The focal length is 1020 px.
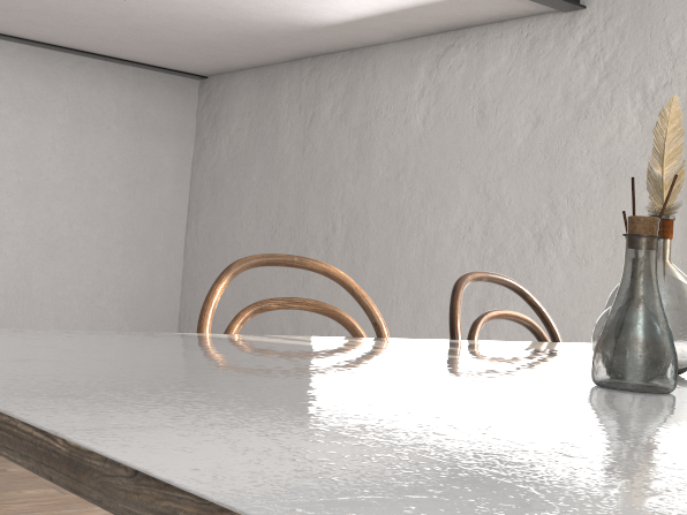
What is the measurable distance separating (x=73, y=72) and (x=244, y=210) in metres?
1.77

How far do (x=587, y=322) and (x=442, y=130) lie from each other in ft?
5.39

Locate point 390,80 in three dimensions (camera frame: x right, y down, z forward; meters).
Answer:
(0.32, -1.20, 6.87)

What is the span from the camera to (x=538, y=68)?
230 inches

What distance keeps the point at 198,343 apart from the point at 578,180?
445 cm

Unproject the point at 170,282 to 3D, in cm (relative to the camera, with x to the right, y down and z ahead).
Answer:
(-148, 21, 875)

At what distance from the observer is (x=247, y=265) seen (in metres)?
1.89

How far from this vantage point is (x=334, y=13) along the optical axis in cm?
620

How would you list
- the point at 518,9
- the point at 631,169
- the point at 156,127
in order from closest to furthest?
the point at 631,169 → the point at 518,9 → the point at 156,127

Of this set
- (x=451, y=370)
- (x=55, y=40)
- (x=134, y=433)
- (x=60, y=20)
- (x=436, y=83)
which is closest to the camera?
(x=134, y=433)

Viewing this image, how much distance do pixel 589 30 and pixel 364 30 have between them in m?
1.59

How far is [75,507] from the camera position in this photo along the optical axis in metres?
3.62

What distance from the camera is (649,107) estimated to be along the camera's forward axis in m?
5.25

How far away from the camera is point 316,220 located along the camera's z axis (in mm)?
7395

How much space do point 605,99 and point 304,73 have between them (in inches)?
111

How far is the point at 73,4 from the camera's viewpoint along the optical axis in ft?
21.3

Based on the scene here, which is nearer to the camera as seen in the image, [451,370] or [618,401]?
[618,401]

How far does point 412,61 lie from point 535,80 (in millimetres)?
1098

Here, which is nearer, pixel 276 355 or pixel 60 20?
pixel 276 355

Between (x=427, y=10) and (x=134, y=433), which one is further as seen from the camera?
(x=427, y=10)

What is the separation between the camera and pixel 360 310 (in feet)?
22.8

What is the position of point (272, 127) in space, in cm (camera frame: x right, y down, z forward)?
(-55, -101, 792)

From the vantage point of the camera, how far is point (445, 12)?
235 inches
